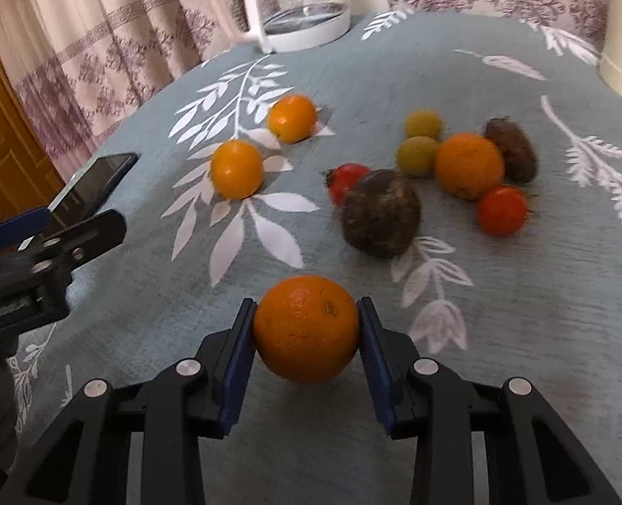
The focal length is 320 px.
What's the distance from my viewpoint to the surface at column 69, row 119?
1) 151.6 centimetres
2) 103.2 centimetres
2) 103.2 centimetres
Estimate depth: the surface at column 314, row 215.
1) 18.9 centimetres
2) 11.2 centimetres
1) 18.9 centimetres
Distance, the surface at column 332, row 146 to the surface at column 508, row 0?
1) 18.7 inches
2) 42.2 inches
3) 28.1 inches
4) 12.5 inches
1) 18.7 inches
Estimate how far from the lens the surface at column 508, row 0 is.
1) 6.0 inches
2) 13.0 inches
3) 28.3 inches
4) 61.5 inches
2) 13.0 inches
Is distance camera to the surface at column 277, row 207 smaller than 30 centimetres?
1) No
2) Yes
2) Yes
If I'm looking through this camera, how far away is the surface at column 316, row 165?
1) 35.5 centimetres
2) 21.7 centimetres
2) 21.7 centimetres
